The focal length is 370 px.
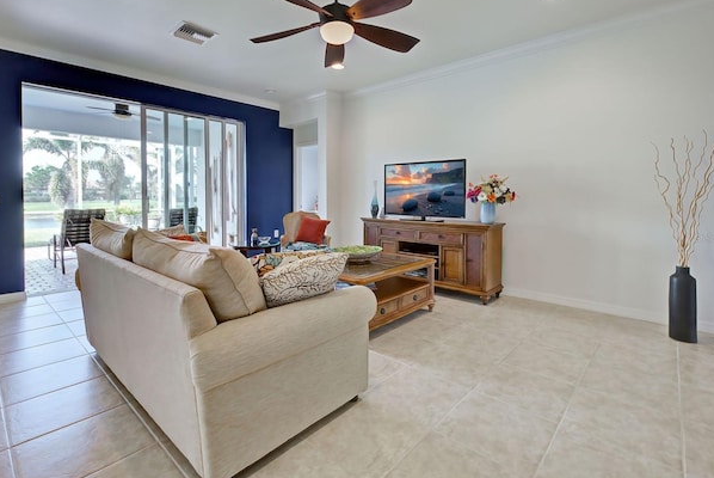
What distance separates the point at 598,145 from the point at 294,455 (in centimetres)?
372

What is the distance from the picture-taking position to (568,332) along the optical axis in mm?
3057

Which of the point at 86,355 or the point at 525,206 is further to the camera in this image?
the point at 525,206

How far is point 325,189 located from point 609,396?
4.55 meters

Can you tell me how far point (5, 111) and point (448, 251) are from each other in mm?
4988

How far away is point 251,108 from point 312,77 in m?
1.57

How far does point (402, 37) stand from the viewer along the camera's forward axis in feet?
9.67

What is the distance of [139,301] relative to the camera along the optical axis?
1.70 metres

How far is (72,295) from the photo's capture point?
4.29 m

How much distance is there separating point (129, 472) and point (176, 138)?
480cm

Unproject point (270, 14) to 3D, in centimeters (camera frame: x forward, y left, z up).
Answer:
(328, 77, 200)

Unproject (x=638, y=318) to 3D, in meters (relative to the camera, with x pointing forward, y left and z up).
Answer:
(3.39, -2.58, -0.73)

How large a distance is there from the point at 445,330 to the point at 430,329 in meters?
0.13

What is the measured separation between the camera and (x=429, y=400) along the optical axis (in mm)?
2026

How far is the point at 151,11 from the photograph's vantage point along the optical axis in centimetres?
322

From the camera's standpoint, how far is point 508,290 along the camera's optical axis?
423 cm

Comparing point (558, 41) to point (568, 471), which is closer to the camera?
point (568, 471)

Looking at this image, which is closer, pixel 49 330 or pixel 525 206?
pixel 49 330

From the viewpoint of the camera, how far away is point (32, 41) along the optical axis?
3.87 m

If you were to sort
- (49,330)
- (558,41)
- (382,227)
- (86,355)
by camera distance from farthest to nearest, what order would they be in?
1. (382,227)
2. (558,41)
3. (49,330)
4. (86,355)

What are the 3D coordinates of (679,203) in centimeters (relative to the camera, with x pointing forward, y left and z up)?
(314, -274, 30)

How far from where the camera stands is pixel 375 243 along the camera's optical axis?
16.0 feet

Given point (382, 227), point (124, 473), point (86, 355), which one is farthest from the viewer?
point (382, 227)
